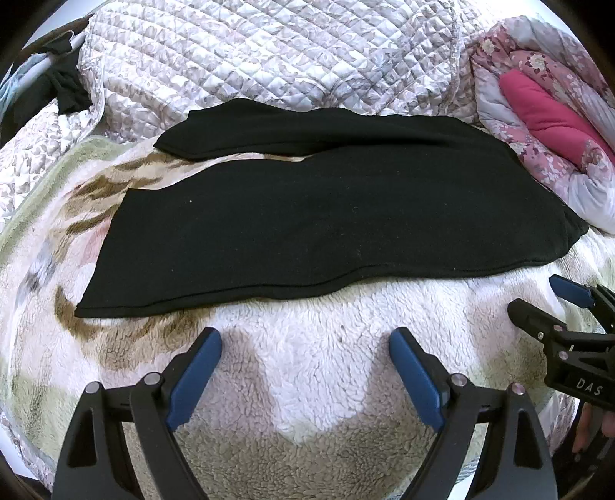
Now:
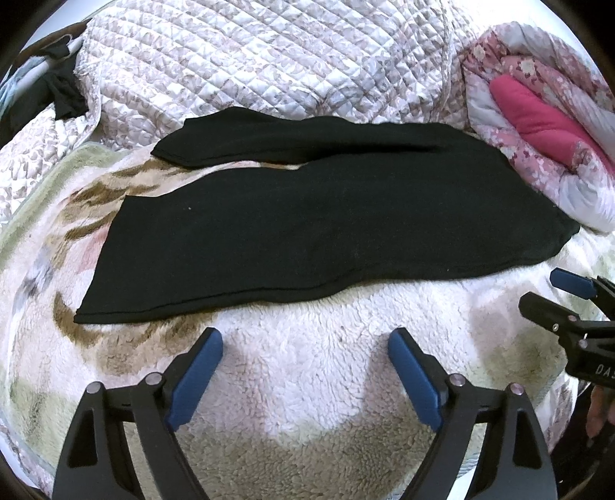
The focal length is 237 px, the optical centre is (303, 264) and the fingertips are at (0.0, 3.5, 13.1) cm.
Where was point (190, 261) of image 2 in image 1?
[190, 254]
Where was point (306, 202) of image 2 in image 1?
[309, 201]
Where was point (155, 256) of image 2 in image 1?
[155, 249]
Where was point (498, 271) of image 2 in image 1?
[505, 272]
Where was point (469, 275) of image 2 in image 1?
[475, 275]
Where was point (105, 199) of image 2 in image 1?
[107, 193]
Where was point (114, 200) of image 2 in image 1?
[116, 193]
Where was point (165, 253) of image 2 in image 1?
[165, 245]
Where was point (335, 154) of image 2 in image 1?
[342, 146]
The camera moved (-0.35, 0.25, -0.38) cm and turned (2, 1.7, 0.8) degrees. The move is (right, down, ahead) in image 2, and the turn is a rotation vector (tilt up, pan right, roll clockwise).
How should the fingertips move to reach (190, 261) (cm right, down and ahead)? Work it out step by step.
Same point in image 1: (190, 254)
Lens distortion: small
Without the rotation = (190, 254) rotated by (-2, -1.7, -0.8) degrees = (181, 264)
Parallax in x = 181 - 190 = -9 px, too small to triangulate
Estimated depth ≈ 14.0 cm
Right of the camera ≈ -7.3 cm
Down from the camera ≈ -0.2 cm
Offset = (right, down, depth) - fingertips = (-7.3, -0.2, 14.0) - (0.0, 3.5, 13.1) = (-7.3, -3.7, 0.9) cm
Would the fingertips close on that exact spot? no
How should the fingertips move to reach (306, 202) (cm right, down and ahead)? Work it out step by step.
Same point in image 1: (309, 201)
Lens distortion: small
Without the rotation = (309, 201) rotated by (-2, -1.7, -0.8) degrees = (301, 210)
Parallax in y = 210 - 202 = 8 px, too small to triangulate
Estimated depth ≈ 17.7 cm
Right of the camera = (x - centre x) · depth / focal length = (306 - 303) · 17.7 / 237 = 0.2 cm
Down from the camera = (y - centre y) · depth / focal length = (202 - 264) · 17.7 / 237 = -4.6 cm
Offset = (right, down, depth) - fingertips = (0.2, -4.6, 17.7) - (0.0, 3.5, 13.1) = (0.2, -8.1, 4.6) cm
Would the fingertips close on that exact spot? no
